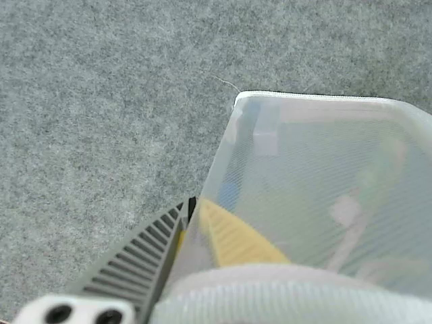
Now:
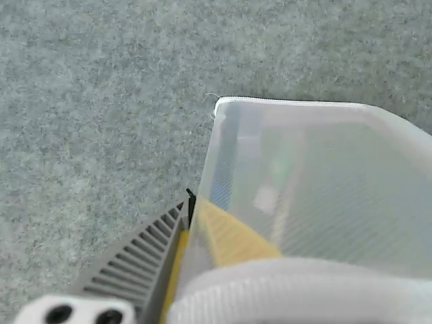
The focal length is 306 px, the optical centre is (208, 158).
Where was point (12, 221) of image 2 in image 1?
[80, 167]
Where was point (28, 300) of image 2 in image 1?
[80, 247]
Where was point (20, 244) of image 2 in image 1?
[83, 192]
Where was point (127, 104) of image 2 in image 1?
[224, 74]
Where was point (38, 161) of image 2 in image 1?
[118, 113]
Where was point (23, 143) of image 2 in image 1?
[107, 90]
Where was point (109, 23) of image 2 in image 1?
out of view
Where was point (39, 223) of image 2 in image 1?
[106, 177]
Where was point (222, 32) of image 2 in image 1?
[353, 14]
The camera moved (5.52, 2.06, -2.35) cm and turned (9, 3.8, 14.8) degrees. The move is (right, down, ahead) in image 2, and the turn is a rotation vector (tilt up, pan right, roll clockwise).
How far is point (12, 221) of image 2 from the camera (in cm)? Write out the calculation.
In image 1: (80, 167)
Lens distortion: small
Corrected for the turn = (80, 167) rotated by (-9, -3.8, -14.8) degrees = (65, 254)
Parallax in x = 65 − 12 = 53 px
Pixels from centre = 65 − 208 = -143 px
Depth = (focal length × move right − pixels from centre × move ahead) / parallax = (306 × 5.52 − (-143) × (-2.35)) / 53 = (1689.12 − 336.05) / 53 = 1353.07 / 53 = 25.5 cm
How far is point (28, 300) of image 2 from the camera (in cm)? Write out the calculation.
In image 1: (80, 247)
Lens distortion: small
Corrected for the turn = (80, 247) rotated by (-9, -3.8, -14.8) degrees = (82, 342)
Parallax in x = 82 − 28 = 54 px
Pixels from centre = 82 − 208 = -126 px
Depth = (focal length × move right − pixels from centre × move ahead) / parallax = (306 × 5.52 − (-126) × (-2.35)) / 54 = (1689.12 − 296.1) / 54 = 1393.02 / 54 = 25.8 cm
